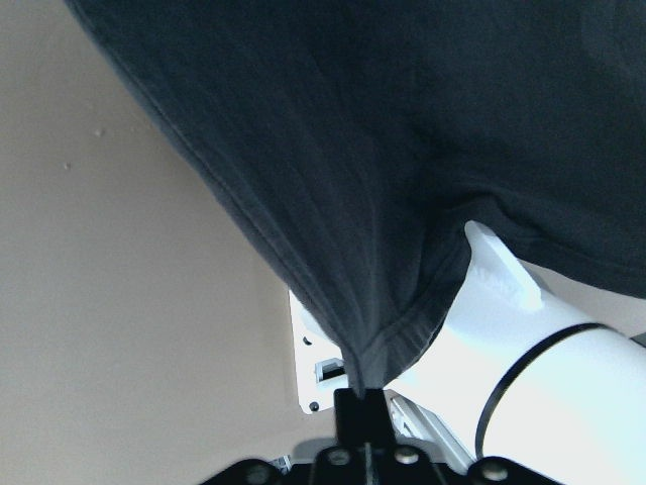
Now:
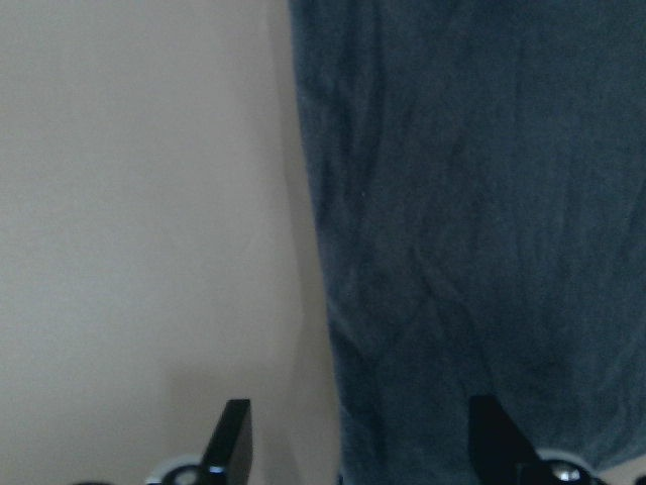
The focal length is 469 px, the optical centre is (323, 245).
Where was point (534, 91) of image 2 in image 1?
out of view
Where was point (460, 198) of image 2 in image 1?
out of view
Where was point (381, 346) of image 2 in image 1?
out of view
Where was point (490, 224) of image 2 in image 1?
out of view
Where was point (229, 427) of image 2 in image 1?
on the gripper
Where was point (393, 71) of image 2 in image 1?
out of view
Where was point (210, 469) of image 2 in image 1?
on the gripper
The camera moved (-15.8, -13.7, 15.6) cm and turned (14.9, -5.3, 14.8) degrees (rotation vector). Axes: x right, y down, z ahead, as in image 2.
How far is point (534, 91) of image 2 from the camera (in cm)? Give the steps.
In image 1: out of view, so can't triangulate
Depth: about 18.5 cm
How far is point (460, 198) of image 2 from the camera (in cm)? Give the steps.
In image 1: out of view, so can't triangulate
Depth: about 18.4 cm
